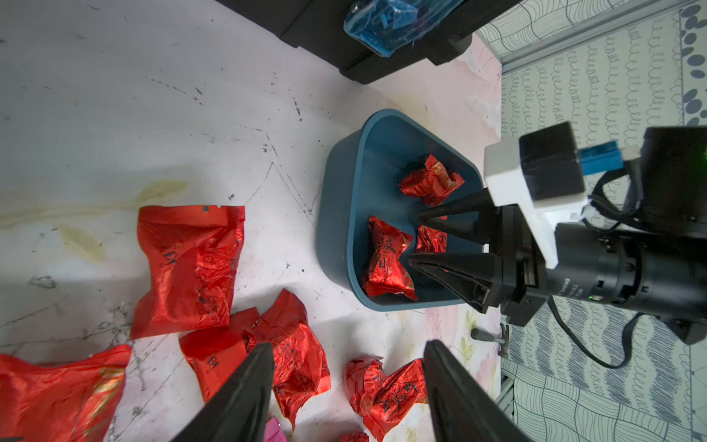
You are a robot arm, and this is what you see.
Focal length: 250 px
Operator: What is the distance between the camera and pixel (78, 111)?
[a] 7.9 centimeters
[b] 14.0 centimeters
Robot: [b] 14.0 centimeters
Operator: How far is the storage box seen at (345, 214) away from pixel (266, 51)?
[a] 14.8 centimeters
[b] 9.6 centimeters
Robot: [a] 14.8 centimeters
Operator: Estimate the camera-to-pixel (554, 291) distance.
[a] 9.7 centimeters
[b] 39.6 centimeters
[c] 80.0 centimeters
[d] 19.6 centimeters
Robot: [d] 19.6 centimeters
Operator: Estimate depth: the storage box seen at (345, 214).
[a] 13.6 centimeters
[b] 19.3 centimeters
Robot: [b] 19.3 centimeters
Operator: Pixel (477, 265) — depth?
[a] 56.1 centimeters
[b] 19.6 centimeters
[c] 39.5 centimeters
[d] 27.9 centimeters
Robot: [b] 19.6 centimeters
